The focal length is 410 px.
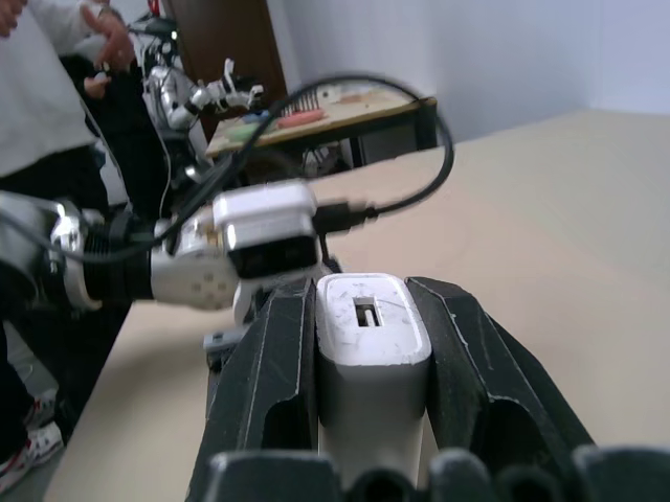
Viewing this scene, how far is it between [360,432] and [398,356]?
1.9 cm

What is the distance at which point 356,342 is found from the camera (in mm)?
78

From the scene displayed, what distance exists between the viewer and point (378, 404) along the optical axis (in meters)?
0.077

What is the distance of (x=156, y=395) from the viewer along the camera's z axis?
0.899 feet

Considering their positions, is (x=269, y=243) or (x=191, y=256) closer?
(x=269, y=243)

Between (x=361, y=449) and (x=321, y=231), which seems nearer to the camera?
(x=361, y=449)

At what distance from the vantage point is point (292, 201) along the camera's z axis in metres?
0.181

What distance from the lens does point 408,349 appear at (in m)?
0.077

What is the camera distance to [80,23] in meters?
0.941

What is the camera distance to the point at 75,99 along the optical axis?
35.57 inches

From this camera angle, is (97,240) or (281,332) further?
(97,240)

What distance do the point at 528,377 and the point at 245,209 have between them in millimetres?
141

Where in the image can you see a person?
(41, 94)

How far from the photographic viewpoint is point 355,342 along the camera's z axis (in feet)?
0.256

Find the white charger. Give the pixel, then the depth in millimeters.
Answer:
[371,325], 84 millimeters

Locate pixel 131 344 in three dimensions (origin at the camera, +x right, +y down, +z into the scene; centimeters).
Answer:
(-16.4, 7.8, 33.8)

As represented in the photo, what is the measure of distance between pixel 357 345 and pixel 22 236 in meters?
0.262

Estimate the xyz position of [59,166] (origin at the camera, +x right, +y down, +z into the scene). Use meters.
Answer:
(-0.586, -0.181, 0.884)

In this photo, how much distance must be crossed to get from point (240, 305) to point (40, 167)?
0.877m
